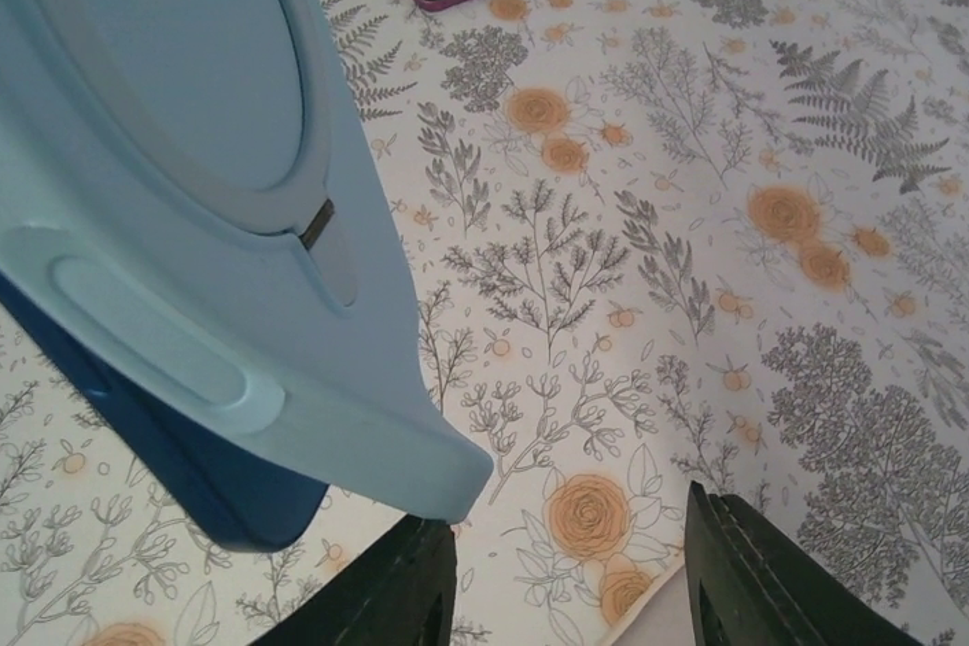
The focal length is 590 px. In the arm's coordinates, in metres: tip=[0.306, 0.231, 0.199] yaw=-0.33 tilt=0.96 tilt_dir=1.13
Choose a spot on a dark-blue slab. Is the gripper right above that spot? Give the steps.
Dark-blue slab: at (194, 468)
Going straight down, the gripper lands at: (523, 604)
Offset right in the image ≈ -0.054 m
Offset up in the image ≈ 0.005 m
Image right, in the arm's axes = (cos(yaw), sin(yaw)) = (cos(-0.33), sin(-0.33)) = (0.946, -0.324)
Image up, in the arm's axes = (-sin(yaw), cos(yaw)) = (0.324, 0.946)
Move = offset right × image right + offset up × image up = -0.054 × (0.946, -0.324) + 0.005 × (0.324, 0.946) = (-0.049, 0.022) m
Goal = tip + move = (0.306, 0.231) + (-0.049, 0.022) = (0.257, 0.253) m
Distance to move = √((-0.049)² + 0.022²) = 0.054 m
Lined up (within 0.02 m)? 0.054 ≥ 0.02, so no
